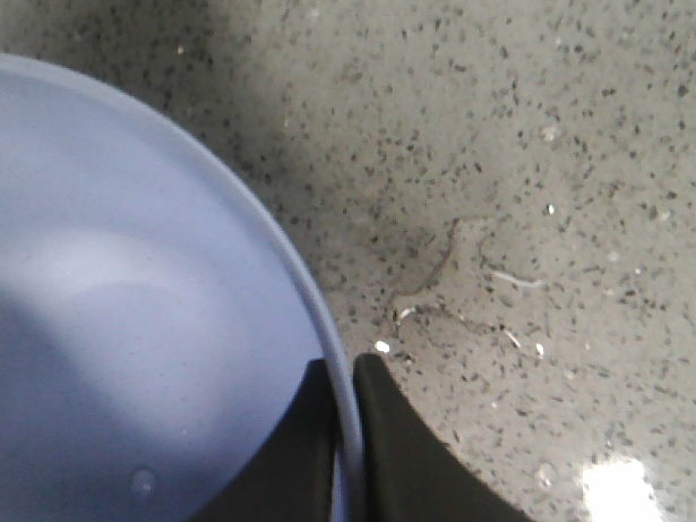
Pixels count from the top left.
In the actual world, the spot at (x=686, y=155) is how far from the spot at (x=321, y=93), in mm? It's about 105 mm.
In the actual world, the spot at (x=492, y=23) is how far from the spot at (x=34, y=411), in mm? It's about 168 mm.
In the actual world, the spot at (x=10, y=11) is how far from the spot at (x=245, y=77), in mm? It's about 78 mm.
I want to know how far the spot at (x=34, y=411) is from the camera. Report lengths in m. Somewhere near 0.154 m.
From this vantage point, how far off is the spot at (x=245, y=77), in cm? 16.7 cm, roughly.
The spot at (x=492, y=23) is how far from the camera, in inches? It's about 6.3 in away.
